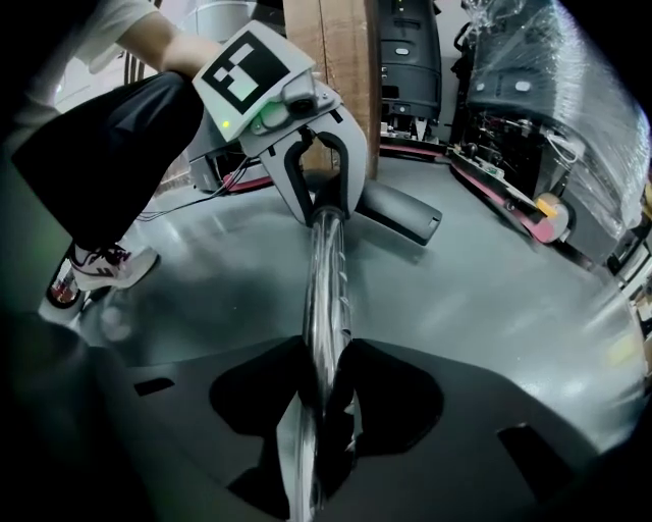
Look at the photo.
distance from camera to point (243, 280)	8 inches
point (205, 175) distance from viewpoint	17 inches
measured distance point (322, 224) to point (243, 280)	6 inches
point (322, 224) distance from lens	6 inches
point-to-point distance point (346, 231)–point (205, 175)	23 inches
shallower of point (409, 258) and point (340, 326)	point (340, 326)
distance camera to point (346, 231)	11 inches
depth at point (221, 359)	2 inches
